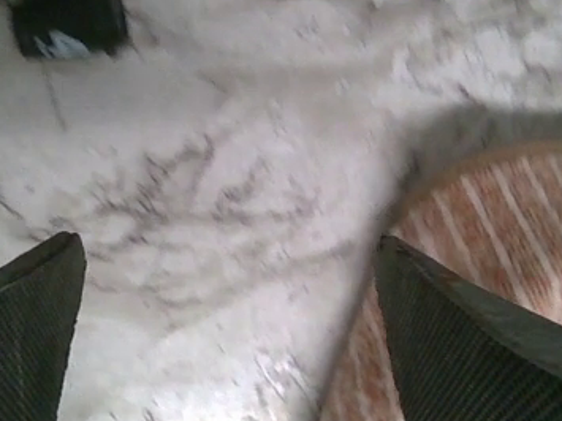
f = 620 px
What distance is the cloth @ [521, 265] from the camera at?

Close to 25.4 cm.

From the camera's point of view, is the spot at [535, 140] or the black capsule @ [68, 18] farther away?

The spot at [535, 140].

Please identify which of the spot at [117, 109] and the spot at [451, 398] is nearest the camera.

It looks like the spot at [451, 398] is nearer.

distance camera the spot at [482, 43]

About 31.4 cm from the camera.

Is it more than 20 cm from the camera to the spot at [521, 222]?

Yes.

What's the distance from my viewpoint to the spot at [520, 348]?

Approximately 8.4 cm.

